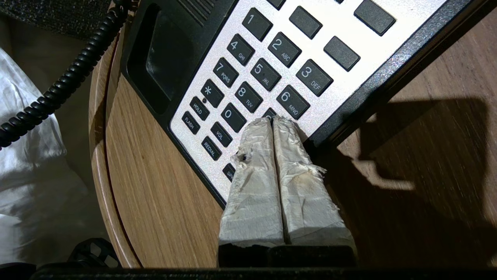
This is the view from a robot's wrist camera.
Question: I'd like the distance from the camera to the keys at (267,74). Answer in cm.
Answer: 12.3 centimeters.

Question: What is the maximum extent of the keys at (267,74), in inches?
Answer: 0.6 inches.

